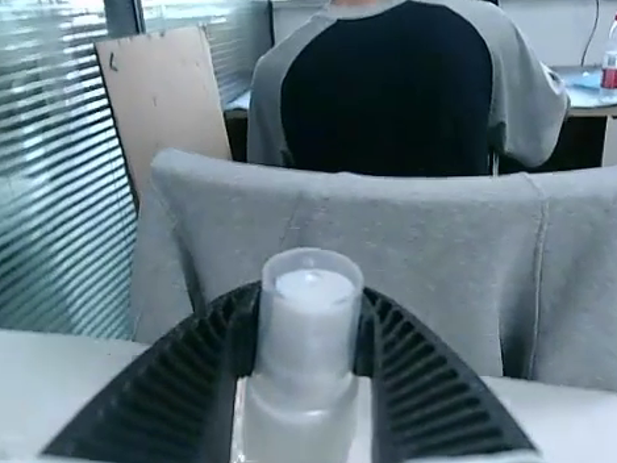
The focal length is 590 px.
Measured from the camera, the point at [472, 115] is 0.75 m away.
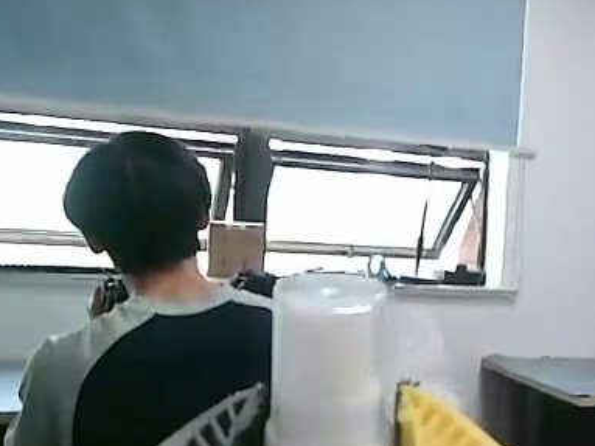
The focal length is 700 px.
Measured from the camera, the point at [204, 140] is 2.21 m away.
